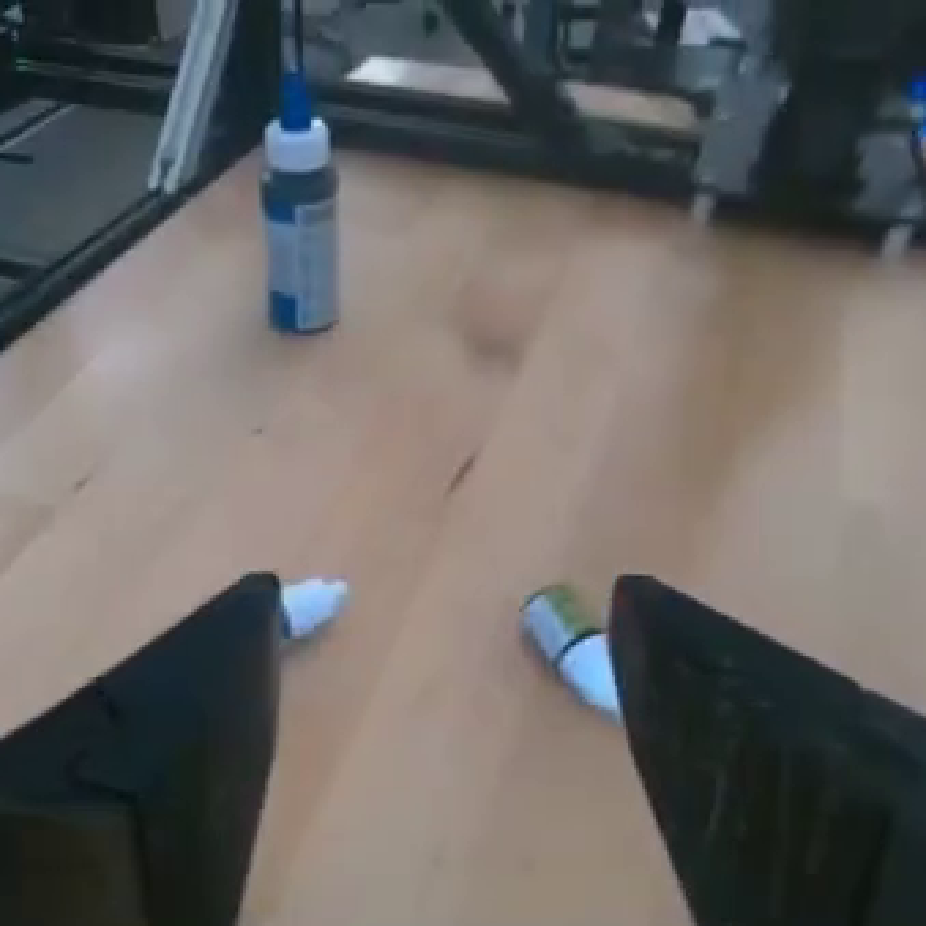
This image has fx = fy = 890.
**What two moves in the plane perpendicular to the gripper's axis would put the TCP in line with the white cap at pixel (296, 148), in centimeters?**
You'd move 3.9 cm to the left and 6.0 cm up.

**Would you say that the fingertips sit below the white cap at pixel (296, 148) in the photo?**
Yes.

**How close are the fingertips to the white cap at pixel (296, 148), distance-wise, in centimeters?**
It's 31.4 cm.

